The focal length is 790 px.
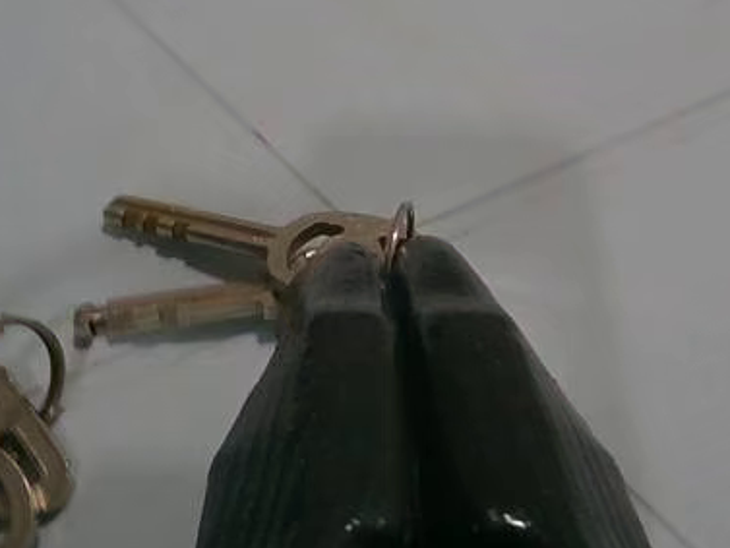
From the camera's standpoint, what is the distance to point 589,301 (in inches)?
5.19

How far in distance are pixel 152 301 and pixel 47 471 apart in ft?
0.094

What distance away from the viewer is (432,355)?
7.2 cm

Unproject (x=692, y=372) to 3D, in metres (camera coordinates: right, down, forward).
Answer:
(0.049, 0.015, 0.124)

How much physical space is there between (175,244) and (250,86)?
4.4 centimetres

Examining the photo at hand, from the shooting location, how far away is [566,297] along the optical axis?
0.434 feet

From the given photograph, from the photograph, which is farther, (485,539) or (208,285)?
(208,285)

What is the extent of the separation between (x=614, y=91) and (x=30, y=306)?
0.121m

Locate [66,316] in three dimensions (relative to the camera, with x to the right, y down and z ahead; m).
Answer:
(-0.047, 0.007, 0.121)

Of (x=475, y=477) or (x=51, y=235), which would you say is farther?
(x=51, y=235)

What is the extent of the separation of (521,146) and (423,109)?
0.068 ft

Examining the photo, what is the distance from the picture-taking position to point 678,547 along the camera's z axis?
0.351ft

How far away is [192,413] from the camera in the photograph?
0.114 meters

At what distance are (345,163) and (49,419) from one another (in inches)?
2.70

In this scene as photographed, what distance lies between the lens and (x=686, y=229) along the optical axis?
5.60 inches

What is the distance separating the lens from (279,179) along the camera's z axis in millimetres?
143

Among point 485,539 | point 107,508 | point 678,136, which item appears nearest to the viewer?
point 485,539

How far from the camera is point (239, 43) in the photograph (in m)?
0.168

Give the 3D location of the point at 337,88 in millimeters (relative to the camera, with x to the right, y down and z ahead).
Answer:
(-6, -38, 160)

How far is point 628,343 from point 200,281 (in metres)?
0.068

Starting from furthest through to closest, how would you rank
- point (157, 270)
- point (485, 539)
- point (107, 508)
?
point (157, 270) → point (107, 508) → point (485, 539)

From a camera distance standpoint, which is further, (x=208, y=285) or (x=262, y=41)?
(x=262, y=41)

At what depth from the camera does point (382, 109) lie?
0.514 ft
